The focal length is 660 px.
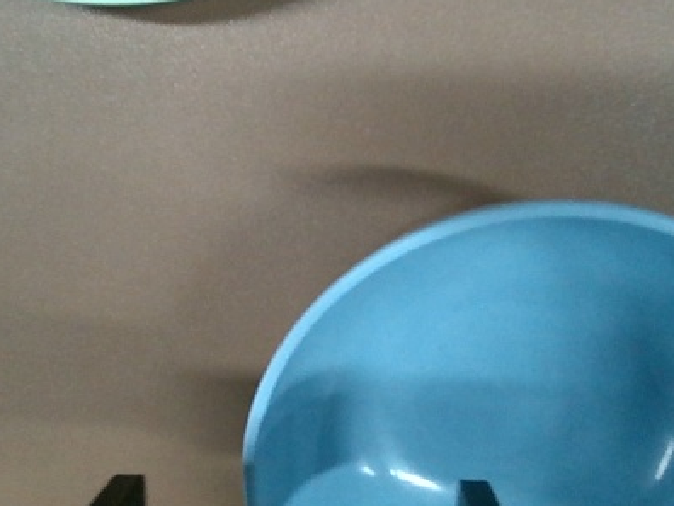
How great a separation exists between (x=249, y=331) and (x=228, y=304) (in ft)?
0.034

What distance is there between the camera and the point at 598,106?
0.174 meters

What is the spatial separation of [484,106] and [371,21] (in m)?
0.037

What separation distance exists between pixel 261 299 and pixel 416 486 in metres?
0.074

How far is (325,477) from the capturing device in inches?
7.28

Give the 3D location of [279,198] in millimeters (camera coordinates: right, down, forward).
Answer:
(-16, -15, 188)

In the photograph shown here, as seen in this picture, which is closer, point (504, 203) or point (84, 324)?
point (504, 203)

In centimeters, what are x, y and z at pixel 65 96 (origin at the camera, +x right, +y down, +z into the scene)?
(-7.5, -4.3, 18.5)

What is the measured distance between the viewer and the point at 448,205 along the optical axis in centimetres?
18.5

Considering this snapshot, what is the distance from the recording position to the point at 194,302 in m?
0.199

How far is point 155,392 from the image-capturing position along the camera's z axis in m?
0.209

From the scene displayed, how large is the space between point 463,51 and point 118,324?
129mm

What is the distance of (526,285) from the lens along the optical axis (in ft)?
0.592

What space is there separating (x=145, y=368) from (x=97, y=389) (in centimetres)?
1.8

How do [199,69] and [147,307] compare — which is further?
[147,307]

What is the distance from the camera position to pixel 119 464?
21.8 cm

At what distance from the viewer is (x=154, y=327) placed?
7.97 inches

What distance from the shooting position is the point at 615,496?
7.50 inches

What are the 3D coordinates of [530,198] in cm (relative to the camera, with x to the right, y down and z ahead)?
(5.3, -1.5, 18.2)

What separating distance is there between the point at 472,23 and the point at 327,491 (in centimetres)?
13.2

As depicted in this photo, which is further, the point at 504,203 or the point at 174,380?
the point at 174,380
